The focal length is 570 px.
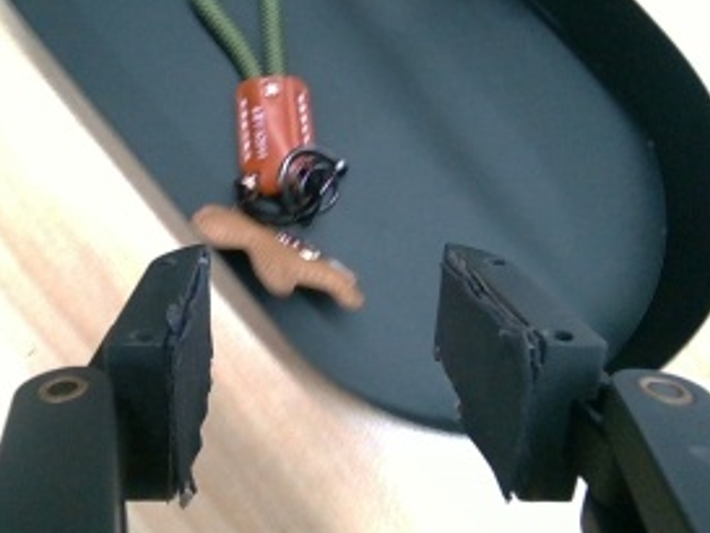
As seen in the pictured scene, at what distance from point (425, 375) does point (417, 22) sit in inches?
5.05

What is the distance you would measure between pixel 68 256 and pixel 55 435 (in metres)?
0.145

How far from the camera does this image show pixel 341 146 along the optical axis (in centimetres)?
20.1

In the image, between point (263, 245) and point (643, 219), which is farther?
point (643, 219)

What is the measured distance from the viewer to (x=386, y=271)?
196 millimetres

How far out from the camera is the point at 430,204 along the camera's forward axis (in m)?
0.202

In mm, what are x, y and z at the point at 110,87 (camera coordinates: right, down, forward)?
(-89, -66, 195)

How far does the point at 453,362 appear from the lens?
0.327 ft

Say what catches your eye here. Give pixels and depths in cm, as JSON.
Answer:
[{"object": "black oval tray", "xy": [560, 113], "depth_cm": 21.3}, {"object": "keychain", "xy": [271, 141], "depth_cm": 19.1}]

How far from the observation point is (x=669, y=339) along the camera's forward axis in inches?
7.25

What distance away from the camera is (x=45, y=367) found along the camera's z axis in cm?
17.8

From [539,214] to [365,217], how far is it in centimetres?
6.1

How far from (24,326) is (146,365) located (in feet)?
0.457

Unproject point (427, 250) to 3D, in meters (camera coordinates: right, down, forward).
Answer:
(0.024, -0.005, 0.199)

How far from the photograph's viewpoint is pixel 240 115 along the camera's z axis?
19.6cm

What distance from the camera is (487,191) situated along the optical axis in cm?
20.5
